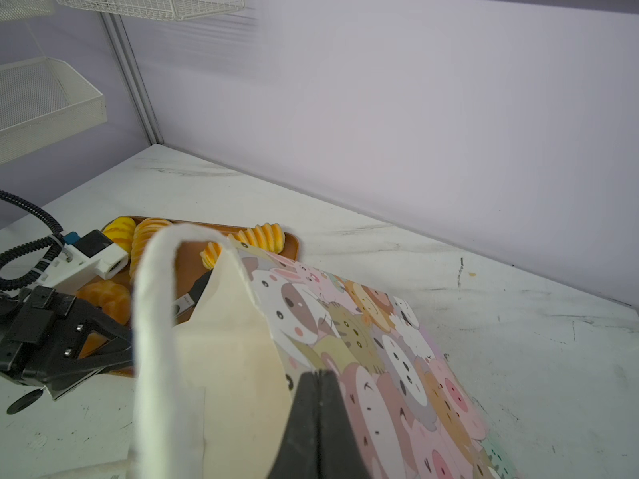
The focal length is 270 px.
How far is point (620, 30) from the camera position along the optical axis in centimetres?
30.3

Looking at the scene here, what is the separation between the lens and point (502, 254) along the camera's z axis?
534 mm

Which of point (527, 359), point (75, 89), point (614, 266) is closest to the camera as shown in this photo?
point (527, 359)

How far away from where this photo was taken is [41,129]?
445 mm

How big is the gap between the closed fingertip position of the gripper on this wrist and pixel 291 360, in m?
0.020

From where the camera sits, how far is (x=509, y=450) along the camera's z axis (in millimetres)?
325

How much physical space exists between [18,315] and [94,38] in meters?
0.666

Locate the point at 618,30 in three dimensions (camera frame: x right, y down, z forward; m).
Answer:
(0.340, -0.224, 0.304)

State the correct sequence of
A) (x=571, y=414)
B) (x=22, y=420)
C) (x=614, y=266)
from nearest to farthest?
(x=22, y=420), (x=571, y=414), (x=614, y=266)

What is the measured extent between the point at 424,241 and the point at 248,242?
343 mm

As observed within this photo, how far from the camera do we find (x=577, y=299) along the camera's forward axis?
46.9 cm

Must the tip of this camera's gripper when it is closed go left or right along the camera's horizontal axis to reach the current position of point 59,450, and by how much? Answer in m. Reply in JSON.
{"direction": "left", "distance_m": 0.288}

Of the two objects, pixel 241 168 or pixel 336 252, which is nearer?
pixel 336 252

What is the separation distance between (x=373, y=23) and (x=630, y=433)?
0.611 metres

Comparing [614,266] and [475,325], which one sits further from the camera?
[614,266]

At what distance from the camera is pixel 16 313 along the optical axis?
222 mm

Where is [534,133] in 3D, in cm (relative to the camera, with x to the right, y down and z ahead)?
(31.6, -14.7, 39.7)

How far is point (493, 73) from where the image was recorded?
0.374m

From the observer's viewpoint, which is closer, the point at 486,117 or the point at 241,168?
the point at 486,117

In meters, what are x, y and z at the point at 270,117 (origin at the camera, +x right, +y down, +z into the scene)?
(-0.108, -0.251, 0.578)

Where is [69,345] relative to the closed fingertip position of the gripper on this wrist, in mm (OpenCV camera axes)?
(-211, 36, 132)

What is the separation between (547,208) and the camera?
0.451m

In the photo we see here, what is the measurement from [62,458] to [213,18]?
66.2cm

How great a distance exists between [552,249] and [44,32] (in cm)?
104.7

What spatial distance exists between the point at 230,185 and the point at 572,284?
2.386ft

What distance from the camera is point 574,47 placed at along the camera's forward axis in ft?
1.069

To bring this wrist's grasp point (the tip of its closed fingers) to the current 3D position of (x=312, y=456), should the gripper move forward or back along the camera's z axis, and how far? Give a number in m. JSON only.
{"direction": "back", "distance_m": 0.032}
